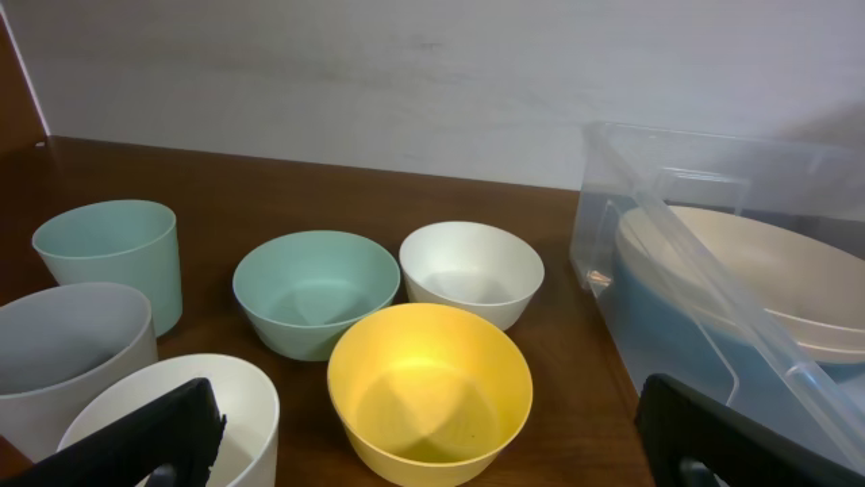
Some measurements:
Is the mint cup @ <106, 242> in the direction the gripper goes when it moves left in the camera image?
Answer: yes
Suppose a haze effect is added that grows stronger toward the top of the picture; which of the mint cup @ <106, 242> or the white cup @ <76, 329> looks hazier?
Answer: the mint cup
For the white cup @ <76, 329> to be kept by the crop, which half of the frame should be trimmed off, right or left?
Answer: right
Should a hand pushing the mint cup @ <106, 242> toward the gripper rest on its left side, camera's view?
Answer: yes
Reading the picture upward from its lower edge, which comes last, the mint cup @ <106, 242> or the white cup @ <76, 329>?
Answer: the mint cup
